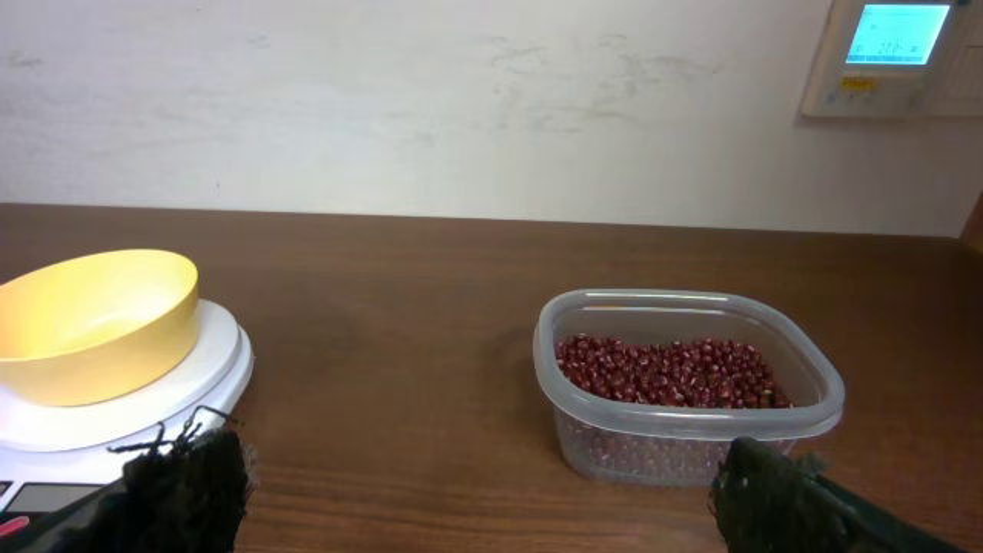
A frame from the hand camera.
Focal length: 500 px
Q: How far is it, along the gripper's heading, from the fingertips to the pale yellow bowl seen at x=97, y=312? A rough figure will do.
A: around 23 centimeters
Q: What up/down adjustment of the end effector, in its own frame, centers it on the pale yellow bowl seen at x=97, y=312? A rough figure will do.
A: 9 centimeters down
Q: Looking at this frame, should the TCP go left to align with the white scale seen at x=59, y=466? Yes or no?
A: yes
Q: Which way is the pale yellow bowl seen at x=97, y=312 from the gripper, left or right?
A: left
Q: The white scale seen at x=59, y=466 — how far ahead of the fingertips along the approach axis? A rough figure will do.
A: around 13 centimeters
